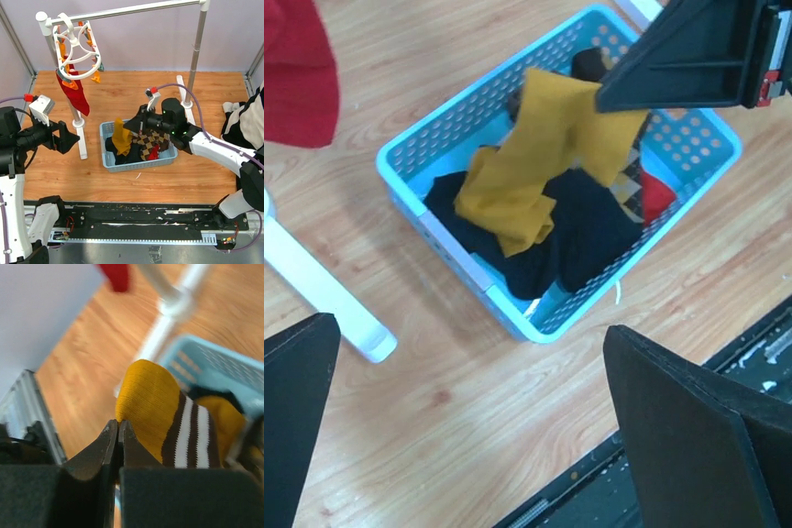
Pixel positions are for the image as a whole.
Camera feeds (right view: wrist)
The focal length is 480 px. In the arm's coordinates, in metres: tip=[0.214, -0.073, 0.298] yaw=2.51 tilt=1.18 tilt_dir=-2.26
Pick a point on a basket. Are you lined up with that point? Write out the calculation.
Basket: at (494, 288)
Spot straight below the gripper: (419, 384)
Error right in the image ≈ 0.050 m
Error up in the image ≈ 0.069 m
Image right, in the arm's axes = (cos(yaw), sin(yaw)) = (cos(2.51), sin(2.51)) = (-0.807, 0.590)
Image up, in the arm's axes = (-sin(yaw), cos(yaw)) = (-0.590, -0.807)
Move = error right * image right + error up * image up = 0.050 * (-0.807, 0.590) + 0.069 * (-0.590, -0.807) = (-0.081, -0.026) m
Goal = tip + move = (0.214, -0.073) + (-0.081, -0.026) = (0.133, -0.099) m
Distance to move = sqrt((-0.081)^2 + (-0.026)^2) = 0.085 m
Lined up (within 0.02 m)? 0.085 >= 0.02, so no
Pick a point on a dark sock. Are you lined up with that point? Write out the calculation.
Dark sock: at (588, 231)
Spot straight below the gripper: (419, 384)
Error right in the image ≈ 0.139 m
Error up in the image ≈ 0.134 m
Image right, in the arm's axes = (cos(yaw), sin(yaw)) = (cos(2.51), sin(2.51)) = (-0.807, 0.590)
Image up, in the arm's axes = (-sin(yaw), cos(yaw)) = (-0.590, -0.807)
Move = error right * image right + error up * image up = 0.139 * (-0.807, 0.590) + 0.134 * (-0.590, -0.807) = (-0.191, -0.026) m
Goal = tip + move = (0.214, -0.073) + (-0.191, -0.026) = (0.023, -0.099) m
Distance to move = sqrt((-0.191)^2 + (-0.026)^2) = 0.193 m
Lined up (within 0.02 m)? 0.193 >= 0.02, so no
